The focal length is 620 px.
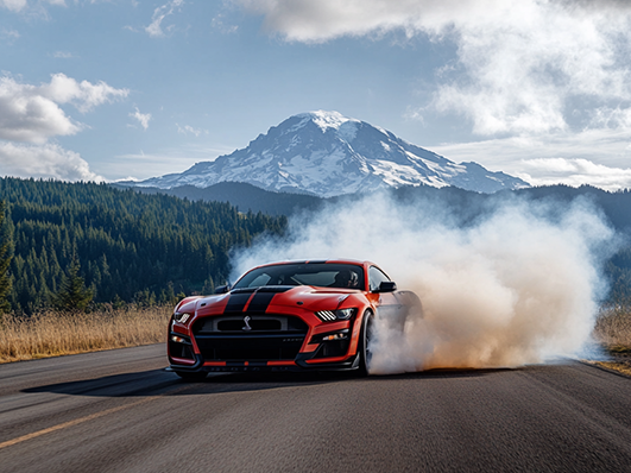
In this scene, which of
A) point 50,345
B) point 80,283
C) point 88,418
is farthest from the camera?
point 80,283

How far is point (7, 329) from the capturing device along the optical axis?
1621 centimetres

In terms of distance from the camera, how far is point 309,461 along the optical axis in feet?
12.6

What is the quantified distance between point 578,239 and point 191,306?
12926 millimetres

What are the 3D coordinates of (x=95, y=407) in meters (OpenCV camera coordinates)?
(-2.09, 1.62, 5.97)

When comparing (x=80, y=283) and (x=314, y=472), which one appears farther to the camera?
(x=80, y=283)

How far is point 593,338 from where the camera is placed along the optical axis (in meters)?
16.7

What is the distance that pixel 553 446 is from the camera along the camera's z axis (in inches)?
166

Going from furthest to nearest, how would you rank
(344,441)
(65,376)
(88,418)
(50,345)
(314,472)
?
(50,345)
(65,376)
(88,418)
(344,441)
(314,472)

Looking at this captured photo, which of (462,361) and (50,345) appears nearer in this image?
(462,361)

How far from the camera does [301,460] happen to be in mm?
3860

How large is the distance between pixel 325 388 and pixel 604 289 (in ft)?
45.1

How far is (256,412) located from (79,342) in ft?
46.6

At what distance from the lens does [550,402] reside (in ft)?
20.0

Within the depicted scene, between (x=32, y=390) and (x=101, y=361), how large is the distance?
5141mm

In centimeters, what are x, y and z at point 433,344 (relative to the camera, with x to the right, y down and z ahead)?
(184, 168, 968)

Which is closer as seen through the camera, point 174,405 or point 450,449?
point 450,449

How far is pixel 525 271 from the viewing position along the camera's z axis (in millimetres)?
13841

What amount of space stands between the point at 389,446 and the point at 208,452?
1.21m

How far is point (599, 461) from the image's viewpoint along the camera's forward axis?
3.80 meters

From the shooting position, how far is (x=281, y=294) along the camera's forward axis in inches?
298

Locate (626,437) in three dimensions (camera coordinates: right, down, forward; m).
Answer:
(2.28, 1.48, 4.50)

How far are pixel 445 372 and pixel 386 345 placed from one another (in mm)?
989
